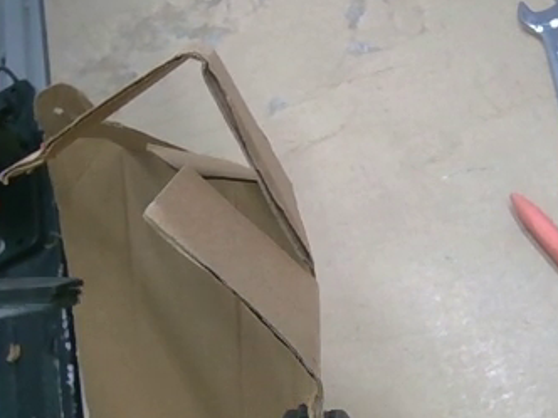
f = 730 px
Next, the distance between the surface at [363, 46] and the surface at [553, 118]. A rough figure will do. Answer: 154 mm.
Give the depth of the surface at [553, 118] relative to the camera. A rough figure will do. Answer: 413 mm.
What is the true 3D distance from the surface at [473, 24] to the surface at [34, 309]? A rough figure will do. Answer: 366 mm.
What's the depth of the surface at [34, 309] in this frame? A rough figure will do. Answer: 215 mm.
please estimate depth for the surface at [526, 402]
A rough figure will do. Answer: 329 mm.
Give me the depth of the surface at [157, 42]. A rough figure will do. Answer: 630 mm.
